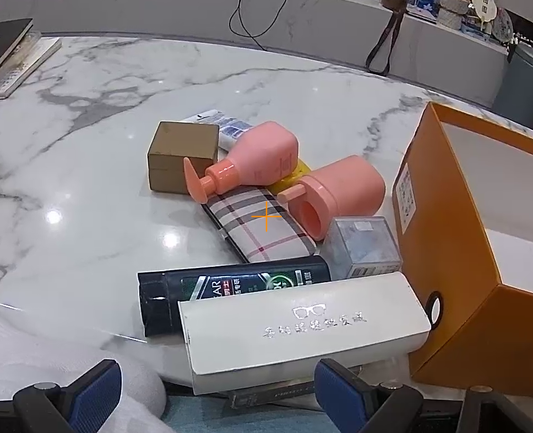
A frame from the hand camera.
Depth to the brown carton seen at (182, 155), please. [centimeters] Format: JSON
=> {"result_cm": 35.6}
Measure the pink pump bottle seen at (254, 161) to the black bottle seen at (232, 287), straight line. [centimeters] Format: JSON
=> {"result_cm": 12.5}
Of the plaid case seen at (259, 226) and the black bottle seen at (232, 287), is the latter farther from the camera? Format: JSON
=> {"result": false}
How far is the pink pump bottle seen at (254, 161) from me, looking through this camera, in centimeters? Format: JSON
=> {"result_cm": 35.5}
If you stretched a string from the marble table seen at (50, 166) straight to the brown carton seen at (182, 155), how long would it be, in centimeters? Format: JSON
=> {"result_cm": 16.0}
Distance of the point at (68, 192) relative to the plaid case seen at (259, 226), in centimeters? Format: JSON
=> {"result_cm": 19.3}
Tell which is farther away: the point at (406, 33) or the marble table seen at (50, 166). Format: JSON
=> {"result": "point at (406, 33)"}
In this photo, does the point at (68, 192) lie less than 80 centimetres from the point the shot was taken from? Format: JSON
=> {"result": true}
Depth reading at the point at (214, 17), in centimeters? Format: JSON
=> {"result_cm": 173.1}
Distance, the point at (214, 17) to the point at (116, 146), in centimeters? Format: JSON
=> {"result_cm": 155.2}
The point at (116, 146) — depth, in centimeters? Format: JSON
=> {"result_cm": 43.2}
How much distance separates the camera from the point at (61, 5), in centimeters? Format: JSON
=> {"result_cm": 169.7}
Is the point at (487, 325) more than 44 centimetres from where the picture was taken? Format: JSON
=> {"result": false}
